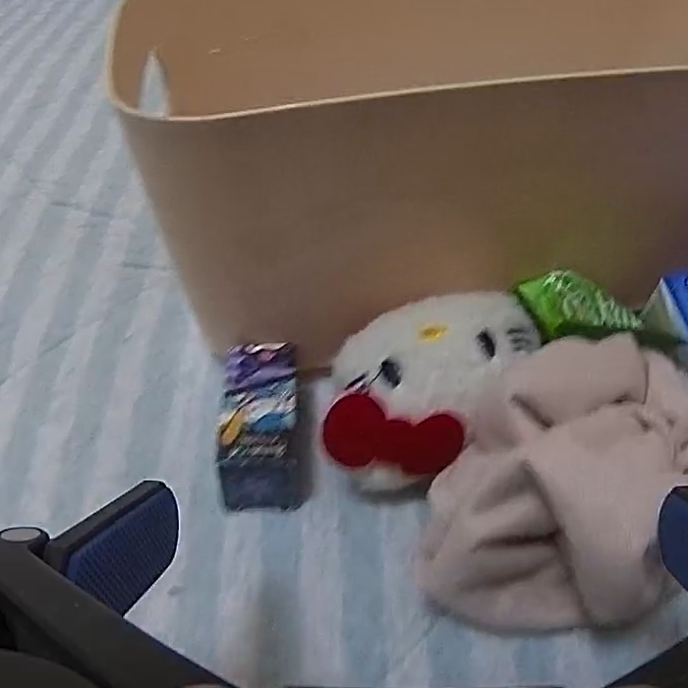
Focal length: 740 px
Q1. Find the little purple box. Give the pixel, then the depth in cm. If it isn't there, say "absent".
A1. (264, 426), 21.8 cm

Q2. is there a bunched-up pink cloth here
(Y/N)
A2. Y

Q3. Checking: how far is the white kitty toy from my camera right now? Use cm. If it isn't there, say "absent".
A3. approx. 21.0 cm

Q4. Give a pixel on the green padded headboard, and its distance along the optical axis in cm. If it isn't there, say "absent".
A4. absent

